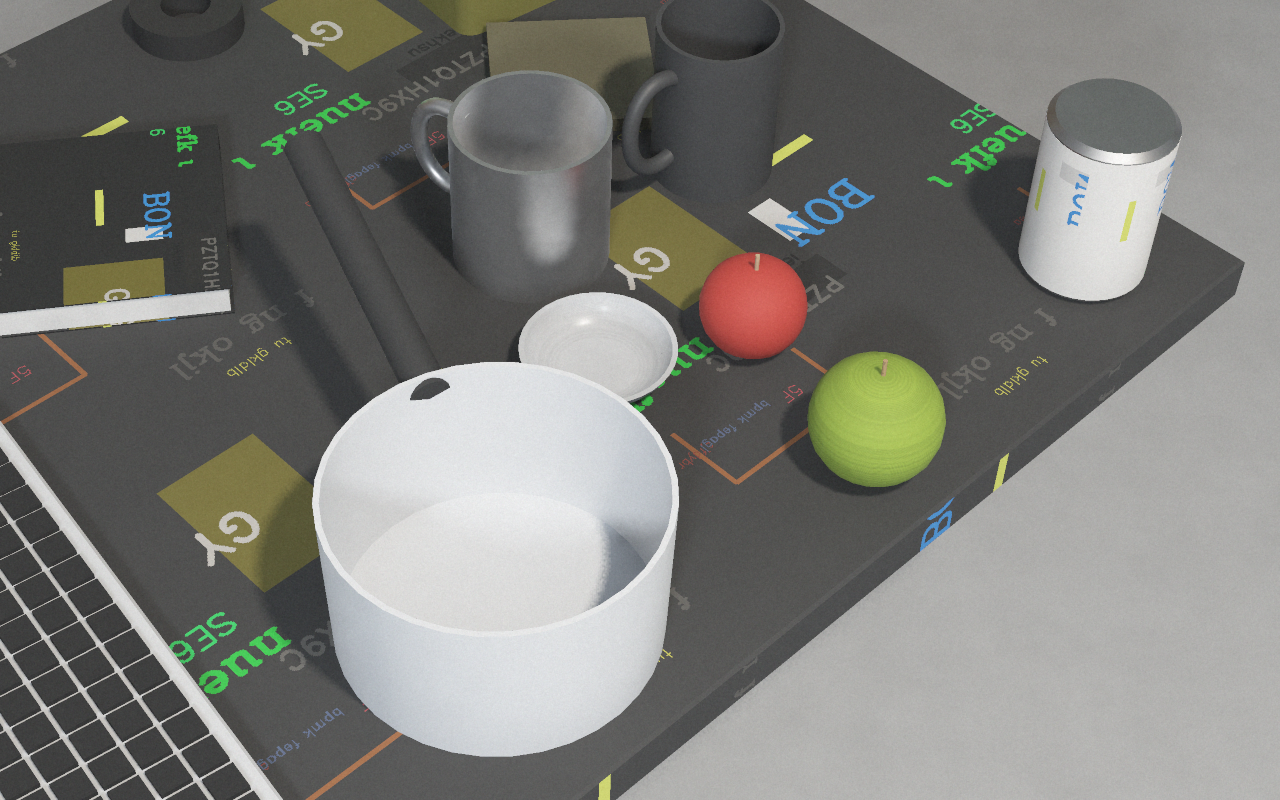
What's the depth to the pot @ [485, 529], in m? Answer: approximately 1.11 m
How far does the bowl @ [603, 342] lie from the point of view of this shot, in m? Answer: approximately 1.21 m
Checking: how far is the can @ [1098, 189] from my camera right now, in m? Answer: approximately 1.18 m
Depth reading at pixel [1201, 110], in m? Answer: approximately 2.38 m
